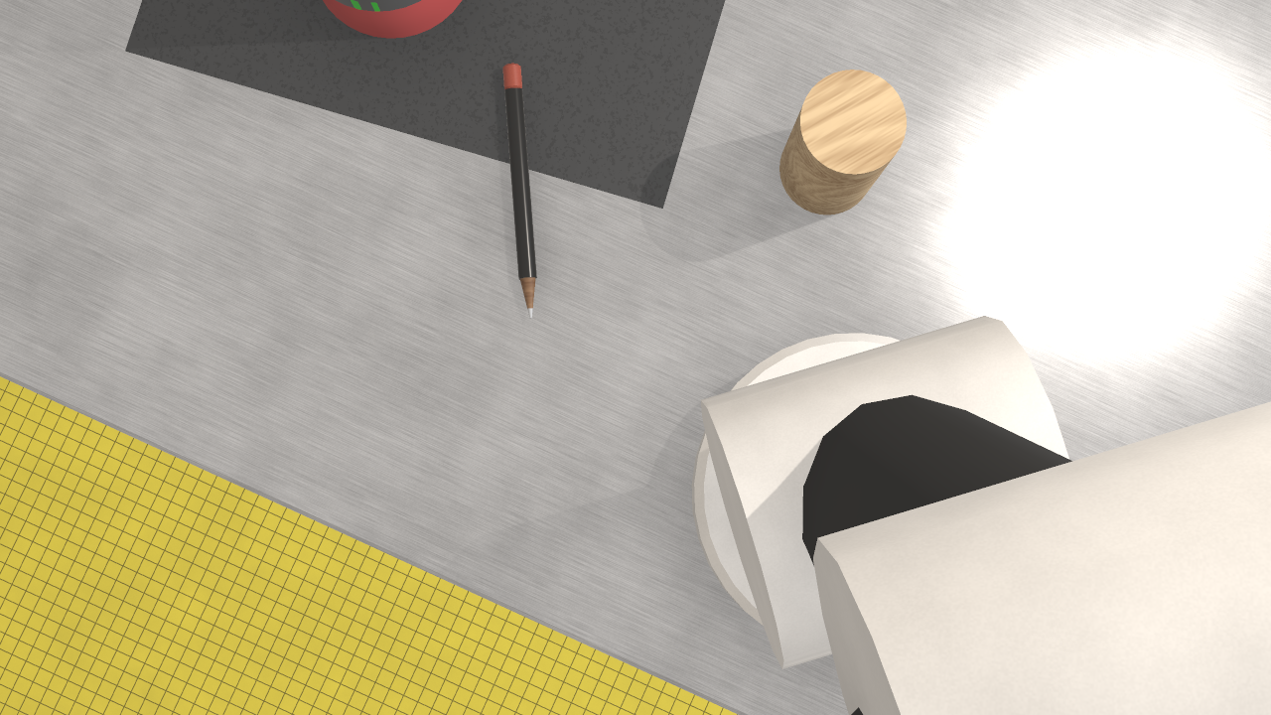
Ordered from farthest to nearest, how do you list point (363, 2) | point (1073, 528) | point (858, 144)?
1. point (363, 2)
2. point (858, 144)
3. point (1073, 528)

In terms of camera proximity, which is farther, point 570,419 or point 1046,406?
point 570,419

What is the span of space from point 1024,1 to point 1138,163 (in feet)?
0.301

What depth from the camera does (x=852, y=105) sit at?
648 mm

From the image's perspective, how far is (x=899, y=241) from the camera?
732mm

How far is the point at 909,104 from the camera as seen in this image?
2.423 ft

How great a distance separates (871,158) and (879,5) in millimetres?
129

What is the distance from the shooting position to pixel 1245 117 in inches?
29.08

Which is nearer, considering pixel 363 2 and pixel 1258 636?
pixel 1258 636

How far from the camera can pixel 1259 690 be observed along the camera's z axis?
304 millimetres

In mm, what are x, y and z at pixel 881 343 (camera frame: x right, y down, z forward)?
(106, -6, 693)

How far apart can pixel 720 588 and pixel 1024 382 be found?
202 millimetres

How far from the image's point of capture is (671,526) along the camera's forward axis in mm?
719

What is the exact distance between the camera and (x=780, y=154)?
28.97 inches

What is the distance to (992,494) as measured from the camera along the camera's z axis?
35.3cm

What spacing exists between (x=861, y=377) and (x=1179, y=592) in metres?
0.277

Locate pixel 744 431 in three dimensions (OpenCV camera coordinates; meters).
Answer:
(0.039, 0.027, 0.575)
